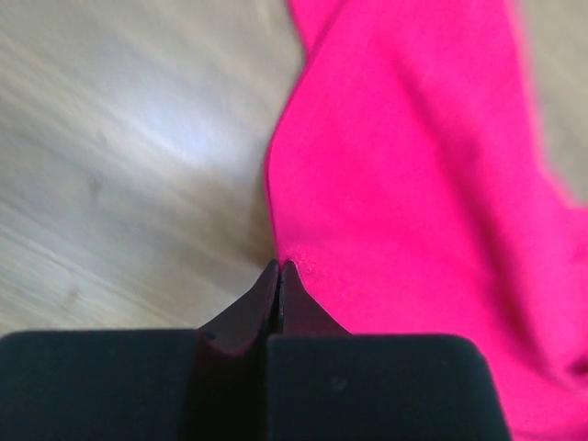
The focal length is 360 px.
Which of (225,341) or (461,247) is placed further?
(461,247)

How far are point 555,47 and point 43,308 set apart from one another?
36.4 centimetres

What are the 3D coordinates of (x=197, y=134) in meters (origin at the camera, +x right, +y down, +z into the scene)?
(-0.054, -0.049, 0.195)

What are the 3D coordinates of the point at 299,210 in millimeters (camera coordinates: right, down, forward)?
(2, -8, 209)

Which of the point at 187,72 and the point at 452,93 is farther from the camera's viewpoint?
the point at 452,93

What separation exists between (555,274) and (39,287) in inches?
12.40

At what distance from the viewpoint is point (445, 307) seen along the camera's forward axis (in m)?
0.241

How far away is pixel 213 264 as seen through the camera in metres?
0.204

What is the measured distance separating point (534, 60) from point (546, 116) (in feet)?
0.132

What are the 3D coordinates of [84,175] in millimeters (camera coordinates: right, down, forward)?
(-108, -25, 182)

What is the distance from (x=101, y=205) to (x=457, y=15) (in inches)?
9.08

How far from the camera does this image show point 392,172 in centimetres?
21.9

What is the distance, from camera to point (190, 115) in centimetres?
19.3

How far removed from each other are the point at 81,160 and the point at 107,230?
38mm

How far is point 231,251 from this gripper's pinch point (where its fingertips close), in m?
0.065

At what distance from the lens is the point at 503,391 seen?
0.269 m

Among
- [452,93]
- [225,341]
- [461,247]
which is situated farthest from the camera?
[461,247]

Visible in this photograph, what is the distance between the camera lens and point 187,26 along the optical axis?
0.188 metres

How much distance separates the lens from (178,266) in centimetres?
19.9

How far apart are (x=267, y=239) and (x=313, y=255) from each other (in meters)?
0.029

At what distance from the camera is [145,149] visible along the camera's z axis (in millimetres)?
189

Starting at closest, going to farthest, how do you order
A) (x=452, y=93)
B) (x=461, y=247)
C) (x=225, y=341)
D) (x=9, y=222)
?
(x=225, y=341) < (x=9, y=222) < (x=452, y=93) < (x=461, y=247)

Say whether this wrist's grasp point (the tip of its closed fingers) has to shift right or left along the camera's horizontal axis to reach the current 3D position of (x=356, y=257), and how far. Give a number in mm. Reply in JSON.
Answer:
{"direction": "right", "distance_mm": 43}

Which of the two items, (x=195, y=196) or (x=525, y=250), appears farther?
(x=525, y=250)

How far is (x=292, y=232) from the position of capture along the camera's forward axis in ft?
0.689

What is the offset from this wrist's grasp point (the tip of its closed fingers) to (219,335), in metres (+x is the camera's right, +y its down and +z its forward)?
(-0.010, 0.005, -0.074)

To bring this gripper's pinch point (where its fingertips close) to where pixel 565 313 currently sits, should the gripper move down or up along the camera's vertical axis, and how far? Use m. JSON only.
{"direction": "down", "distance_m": 0.045}
